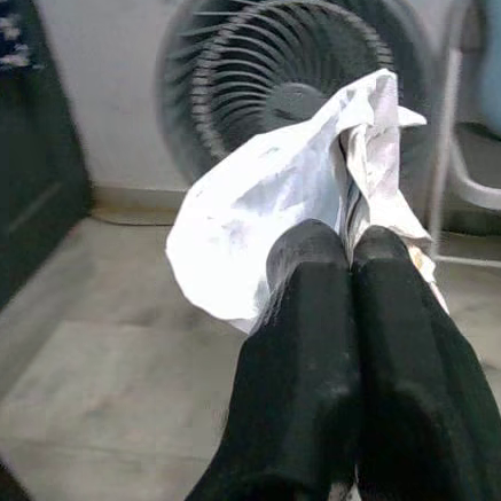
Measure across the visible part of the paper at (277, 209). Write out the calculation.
Physical span ~ 6.2 cm
Edge pixels: (168, 237), (398, 180)
Span in the image = sqrt((398 - 168)**2 + (237 - 180)**2) = 237 px
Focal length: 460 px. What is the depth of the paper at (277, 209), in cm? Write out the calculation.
Depth = focal length * physical span / span in the image = 460 * 6.2 / 237 = 12.0 cm
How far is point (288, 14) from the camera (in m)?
0.398
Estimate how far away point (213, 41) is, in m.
0.402
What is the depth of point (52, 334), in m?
1.017
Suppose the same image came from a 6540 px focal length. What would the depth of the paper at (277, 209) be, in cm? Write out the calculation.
Depth = focal length * physical span / span in the image = 6540 * 6.2 / 237 = 171.1 cm
